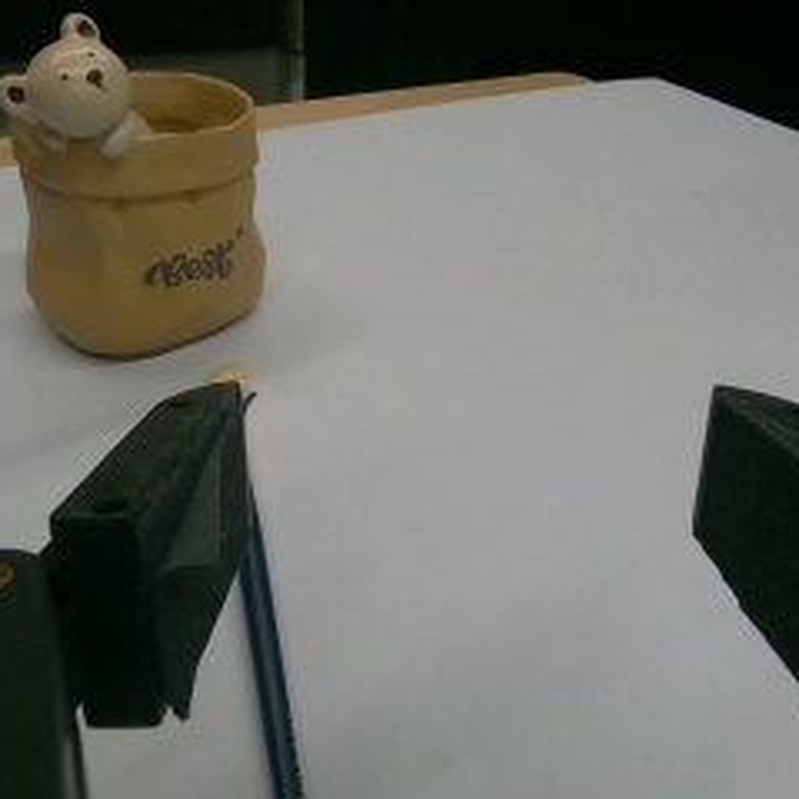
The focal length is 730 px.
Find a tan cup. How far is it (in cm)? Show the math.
Position in the image: (144, 251)
Edges: (31, 226), (249, 202)
Apparent size = √((249 - 31)² + (226 - 202)²) = 219 px
Physical size ≈ 7.1 cm
Depth = focal length · physical size / apparent size = 730 · 7.1 / 219 = 23.7 cm
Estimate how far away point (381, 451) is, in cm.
23.7
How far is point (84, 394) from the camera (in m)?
0.242
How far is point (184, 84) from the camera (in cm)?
26.8
